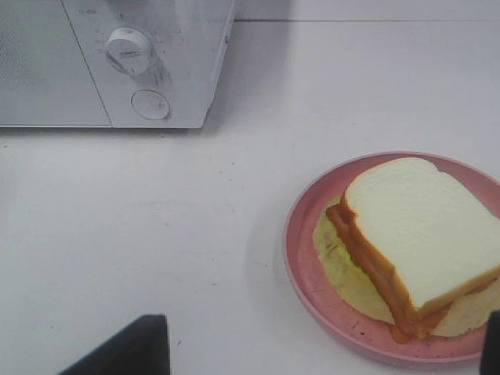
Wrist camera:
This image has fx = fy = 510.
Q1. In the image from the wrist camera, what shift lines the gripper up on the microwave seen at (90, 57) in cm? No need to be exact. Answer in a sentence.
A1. The sideways and vertical offset from the gripper's axis to the microwave is 20 centimeters left and 4 centimeters up.

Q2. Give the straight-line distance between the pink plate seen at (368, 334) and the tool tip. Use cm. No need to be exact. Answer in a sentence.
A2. The gap from the gripper tips to the pink plate is around 27 centimeters.

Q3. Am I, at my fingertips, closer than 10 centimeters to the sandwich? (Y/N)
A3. N.

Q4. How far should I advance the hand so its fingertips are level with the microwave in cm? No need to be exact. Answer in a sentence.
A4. The axial distance from the jaws to the microwave is 38 centimeters.

